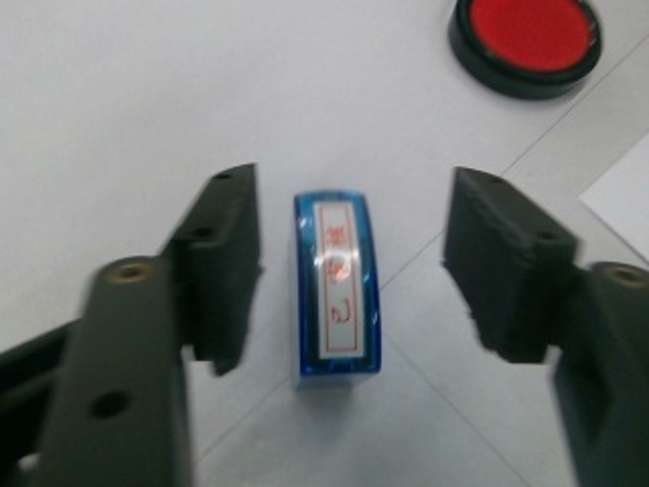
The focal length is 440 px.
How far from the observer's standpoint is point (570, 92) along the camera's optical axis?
0.663 feet

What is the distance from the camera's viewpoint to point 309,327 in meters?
0.10

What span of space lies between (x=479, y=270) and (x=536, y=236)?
0.02 meters

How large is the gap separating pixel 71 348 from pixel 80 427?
0.01m

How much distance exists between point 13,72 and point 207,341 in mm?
172

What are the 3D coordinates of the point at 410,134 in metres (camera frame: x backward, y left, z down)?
(-0.187, -0.037, -0.046)

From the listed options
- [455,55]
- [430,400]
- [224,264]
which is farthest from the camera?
[455,55]

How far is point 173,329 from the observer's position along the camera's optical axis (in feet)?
0.21

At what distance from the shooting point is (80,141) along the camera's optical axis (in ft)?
0.57

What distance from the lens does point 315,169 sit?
0.584 feet

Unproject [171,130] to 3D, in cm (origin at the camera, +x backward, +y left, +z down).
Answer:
(-17.9, 6.2, -4.6)

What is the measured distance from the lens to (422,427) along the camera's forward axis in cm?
14.6

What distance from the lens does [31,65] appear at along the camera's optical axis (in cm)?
18.5

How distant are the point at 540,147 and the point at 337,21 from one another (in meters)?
0.11

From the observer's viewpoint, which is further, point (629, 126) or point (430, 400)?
point (629, 126)

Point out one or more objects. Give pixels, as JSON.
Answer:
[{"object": "blue transparent stamp", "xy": [337, 285]}]

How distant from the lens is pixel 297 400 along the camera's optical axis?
14.6cm
